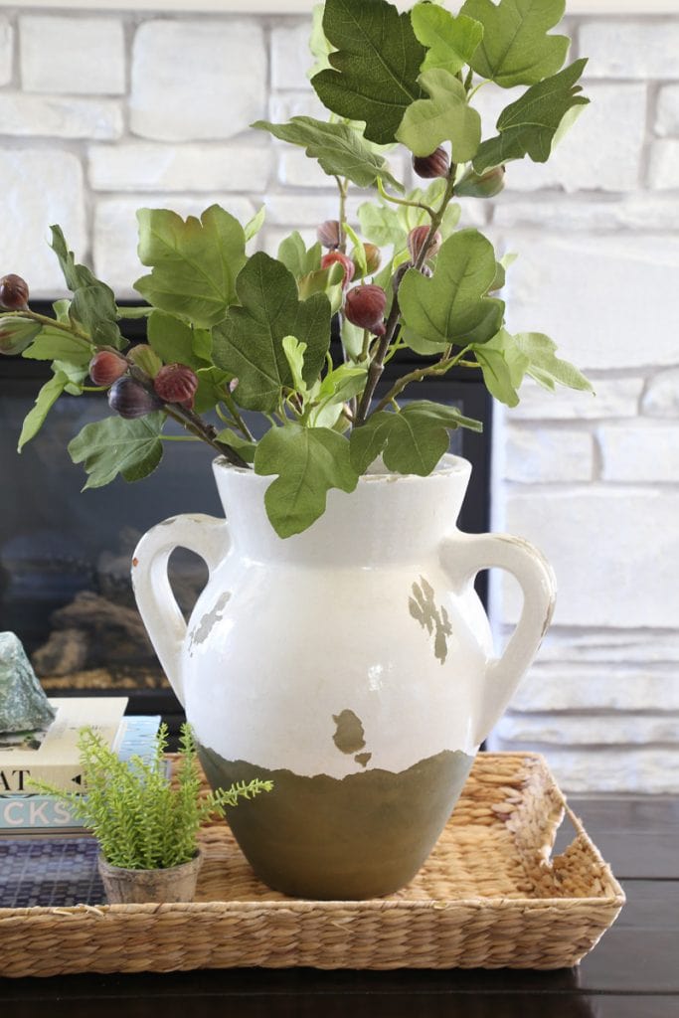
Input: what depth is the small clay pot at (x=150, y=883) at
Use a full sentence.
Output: In camera coordinates, the small clay pot at (x=150, y=883) has a depth of 1.39 m.
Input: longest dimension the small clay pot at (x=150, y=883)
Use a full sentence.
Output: Taking its longest dimension, the small clay pot at (x=150, y=883) measures about 0.07 m.
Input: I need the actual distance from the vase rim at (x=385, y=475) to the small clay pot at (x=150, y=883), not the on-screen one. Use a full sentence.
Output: The direct distance between the vase rim at (x=385, y=475) and the small clay pot at (x=150, y=883) works out to 0.36 m.
